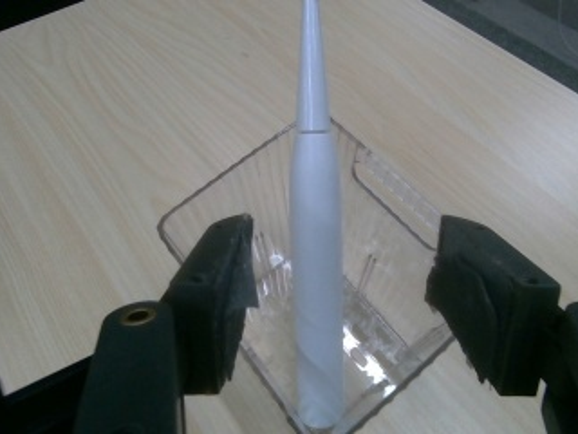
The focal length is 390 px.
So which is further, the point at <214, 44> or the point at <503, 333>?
The farther one is the point at <214, 44>.
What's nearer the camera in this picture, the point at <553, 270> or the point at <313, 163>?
It looks like the point at <313, 163> is nearer.
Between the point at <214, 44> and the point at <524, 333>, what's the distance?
My estimate is 38.9 cm.
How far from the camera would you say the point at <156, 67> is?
Its depth is about 37.3 cm.
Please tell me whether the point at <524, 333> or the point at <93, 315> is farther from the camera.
The point at <93, 315>, I'd say.
